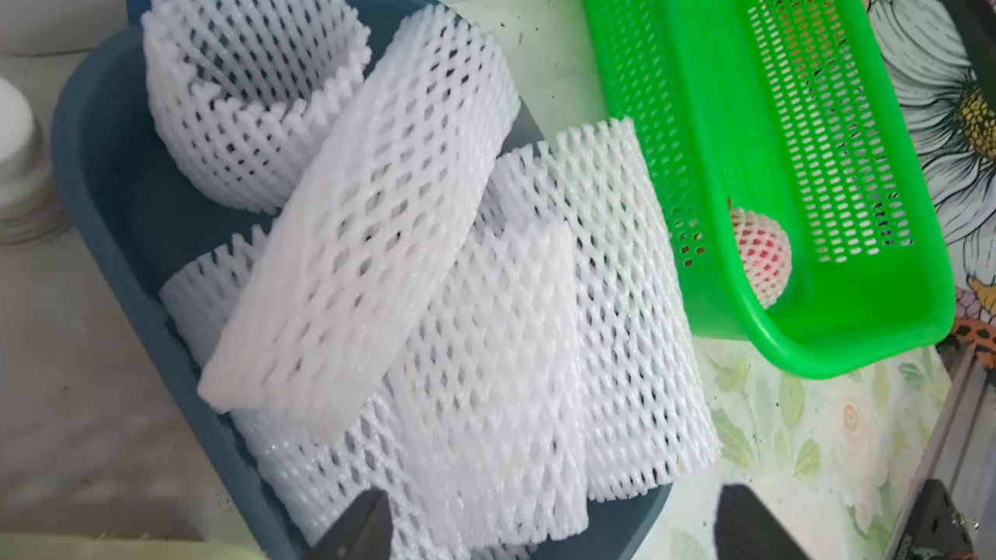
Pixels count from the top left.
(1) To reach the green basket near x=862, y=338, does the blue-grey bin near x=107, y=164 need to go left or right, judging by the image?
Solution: right
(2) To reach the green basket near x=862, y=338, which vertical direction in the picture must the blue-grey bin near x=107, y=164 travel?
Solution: down
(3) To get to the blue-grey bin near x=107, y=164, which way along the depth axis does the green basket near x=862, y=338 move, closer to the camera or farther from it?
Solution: closer
